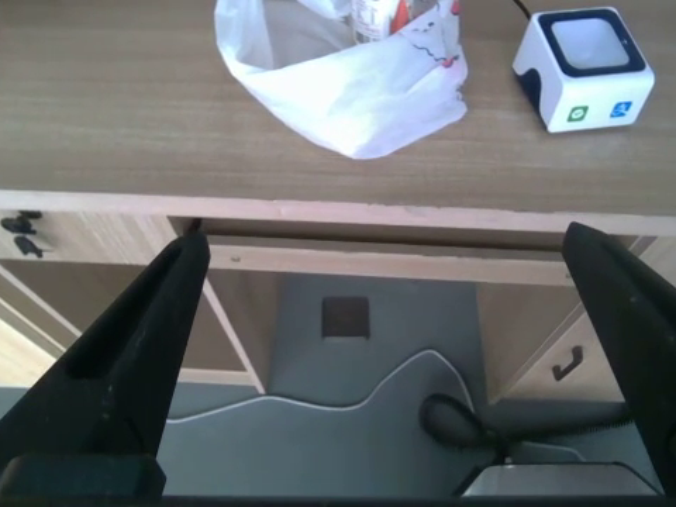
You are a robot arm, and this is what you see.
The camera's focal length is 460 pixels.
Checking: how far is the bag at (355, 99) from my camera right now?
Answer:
Estimated at 38.8 centimeters.
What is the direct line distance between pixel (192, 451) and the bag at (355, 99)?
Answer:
Roughly 83.5 centimeters in a straight line.
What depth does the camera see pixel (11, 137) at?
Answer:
The depth is 46.0 centimeters.
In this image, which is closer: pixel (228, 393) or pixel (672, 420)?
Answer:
I'd say pixel (672, 420).
